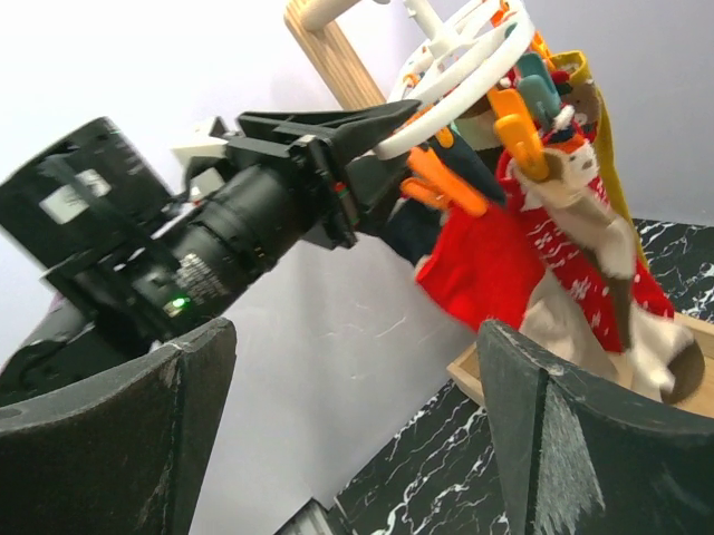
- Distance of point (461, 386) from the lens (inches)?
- 28.4 in from the camera.
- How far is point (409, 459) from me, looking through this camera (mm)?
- 716 mm from the camera.
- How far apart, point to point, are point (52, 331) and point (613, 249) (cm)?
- roughly 30.6 cm
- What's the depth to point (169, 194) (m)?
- Somewhere near 0.255 m.
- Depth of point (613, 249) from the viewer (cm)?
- Its depth is about 27.2 cm.
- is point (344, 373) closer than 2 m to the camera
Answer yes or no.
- yes
